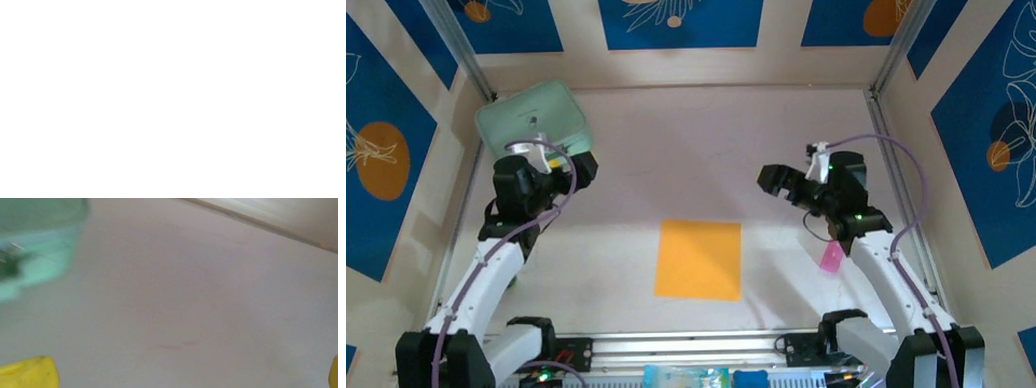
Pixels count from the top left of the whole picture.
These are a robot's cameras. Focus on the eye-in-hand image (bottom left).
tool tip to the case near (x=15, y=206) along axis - 0.169 m
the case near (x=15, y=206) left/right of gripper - left
